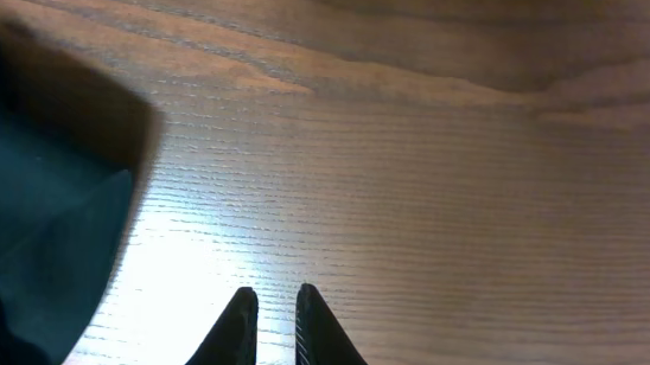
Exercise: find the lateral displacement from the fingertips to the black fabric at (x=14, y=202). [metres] From here, 0.125 m to the left.
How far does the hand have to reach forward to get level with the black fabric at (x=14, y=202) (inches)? That'd be 3.4 in.
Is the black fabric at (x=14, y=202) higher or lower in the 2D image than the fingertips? In the 2D image, the black fabric at (x=14, y=202) appears higher than the fingertips.
